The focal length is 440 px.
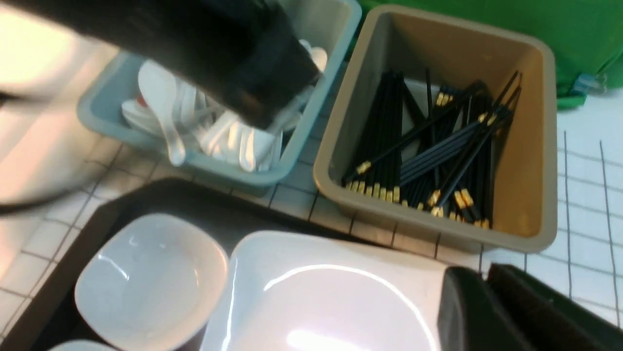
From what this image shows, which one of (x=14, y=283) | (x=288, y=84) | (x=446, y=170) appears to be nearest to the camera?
(x=288, y=84)

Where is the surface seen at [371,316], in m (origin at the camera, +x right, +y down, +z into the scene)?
(0.050, 0.129, 0.430)

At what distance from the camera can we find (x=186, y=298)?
428mm

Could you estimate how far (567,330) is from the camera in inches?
3.24

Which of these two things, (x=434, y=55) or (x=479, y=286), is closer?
(x=479, y=286)

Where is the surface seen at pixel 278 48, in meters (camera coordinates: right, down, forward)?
(-0.023, -0.074, 0.243)

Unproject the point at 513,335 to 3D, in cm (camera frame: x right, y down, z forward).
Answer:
(3.6, 2.8, 8.3)

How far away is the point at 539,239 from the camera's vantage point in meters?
0.395

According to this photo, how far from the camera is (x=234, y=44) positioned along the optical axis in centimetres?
22.0

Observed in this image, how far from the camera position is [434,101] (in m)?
0.593

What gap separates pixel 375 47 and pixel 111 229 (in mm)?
369

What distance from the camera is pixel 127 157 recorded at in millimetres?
513

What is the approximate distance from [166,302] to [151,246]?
0.190 ft

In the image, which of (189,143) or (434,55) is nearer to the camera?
(189,143)

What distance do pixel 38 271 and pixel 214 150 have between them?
0.693ft

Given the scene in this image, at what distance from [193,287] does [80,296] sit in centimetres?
9.8

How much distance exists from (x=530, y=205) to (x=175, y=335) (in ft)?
1.171

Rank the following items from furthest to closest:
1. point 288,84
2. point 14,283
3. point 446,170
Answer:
point 446,170 → point 14,283 → point 288,84

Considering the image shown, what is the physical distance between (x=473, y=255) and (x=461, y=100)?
0.683 ft

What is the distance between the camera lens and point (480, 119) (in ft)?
1.765

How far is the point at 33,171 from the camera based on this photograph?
49.3 cm

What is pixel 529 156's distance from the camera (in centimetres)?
47.4

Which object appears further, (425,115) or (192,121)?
(425,115)
